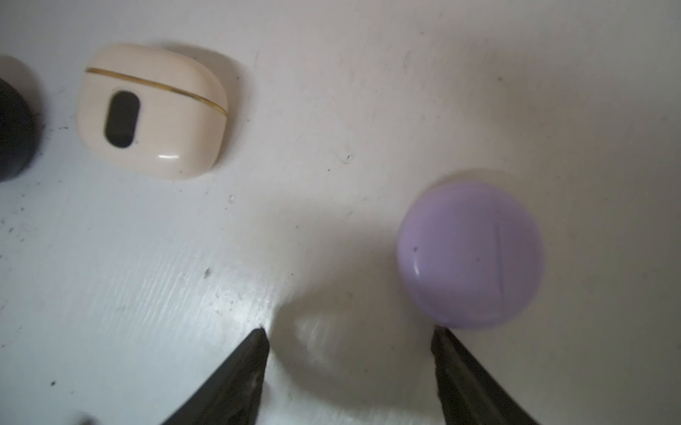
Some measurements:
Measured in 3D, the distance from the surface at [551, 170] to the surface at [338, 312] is 0.10 meters.
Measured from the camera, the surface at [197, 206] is 0.10 meters away.
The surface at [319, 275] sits 0.10 meters from the camera.
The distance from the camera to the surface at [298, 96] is 0.10 meters.
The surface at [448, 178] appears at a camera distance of 0.10 meters.
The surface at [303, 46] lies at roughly 0.10 meters from the camera.
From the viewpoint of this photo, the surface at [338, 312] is 0.10 meters away.
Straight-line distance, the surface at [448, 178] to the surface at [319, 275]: 0.07 meters.
